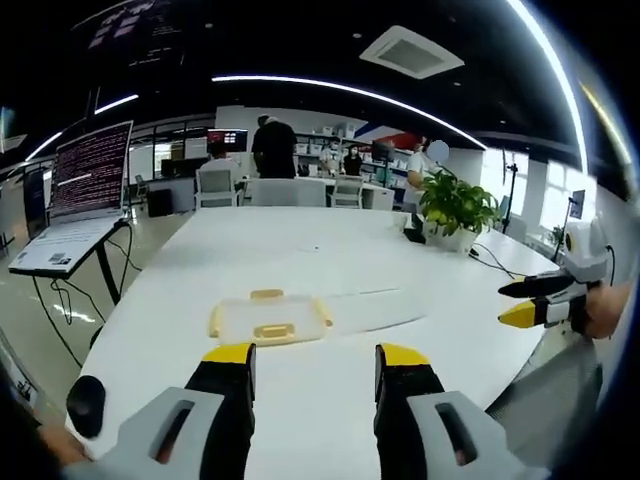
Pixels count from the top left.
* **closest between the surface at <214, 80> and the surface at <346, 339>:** the surface at <346, 339>
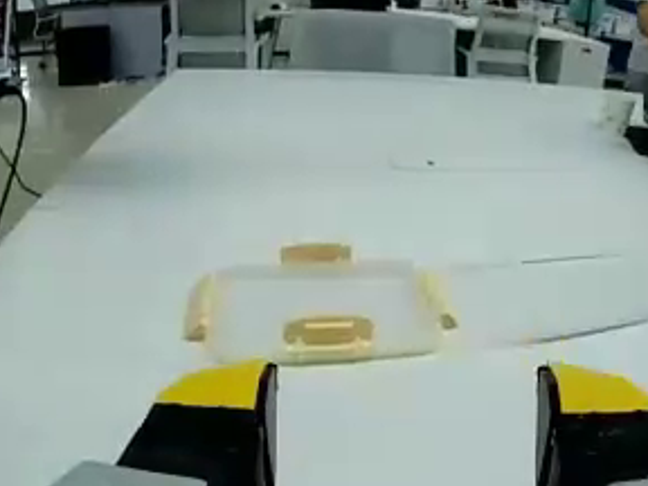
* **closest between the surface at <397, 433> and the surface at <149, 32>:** the surface at <397, 433>
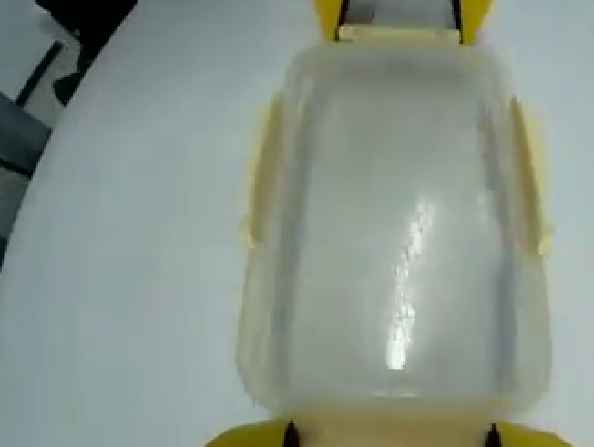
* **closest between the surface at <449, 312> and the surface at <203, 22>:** the surface at <449, 312>
